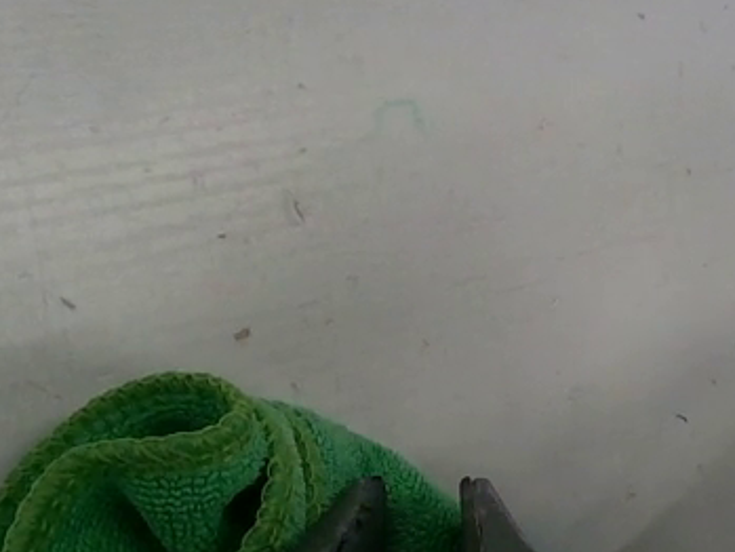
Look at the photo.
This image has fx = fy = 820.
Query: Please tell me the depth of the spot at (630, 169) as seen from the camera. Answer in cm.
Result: Roughly 23.5 cm
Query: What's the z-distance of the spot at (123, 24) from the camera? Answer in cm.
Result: Roughly 16.4 cm
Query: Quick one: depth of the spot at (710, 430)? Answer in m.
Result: Roughly 0.242 m
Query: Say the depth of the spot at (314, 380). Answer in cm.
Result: Roughly 17.6 cm
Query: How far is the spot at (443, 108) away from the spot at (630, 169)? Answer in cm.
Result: Roughly 6.7 cm
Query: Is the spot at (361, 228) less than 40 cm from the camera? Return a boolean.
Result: True
